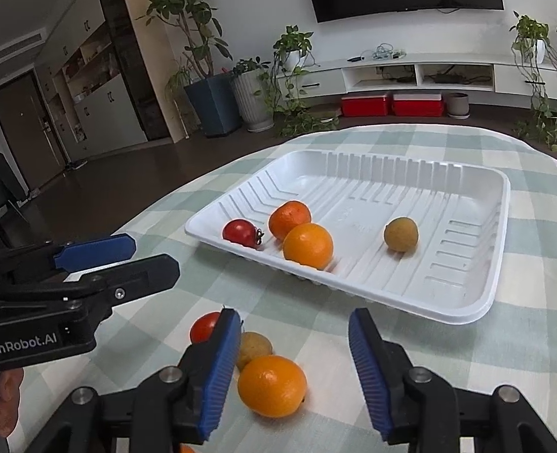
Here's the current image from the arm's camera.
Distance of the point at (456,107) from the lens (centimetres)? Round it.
About 169 cm from the camera.
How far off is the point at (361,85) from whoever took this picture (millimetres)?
2003 mm or so.
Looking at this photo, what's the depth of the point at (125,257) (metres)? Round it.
Approximately 0.20 m.
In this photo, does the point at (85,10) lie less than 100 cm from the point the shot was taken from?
no
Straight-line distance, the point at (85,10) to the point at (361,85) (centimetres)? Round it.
It comes to 333 cm.
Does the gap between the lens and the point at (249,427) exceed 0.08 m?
yes
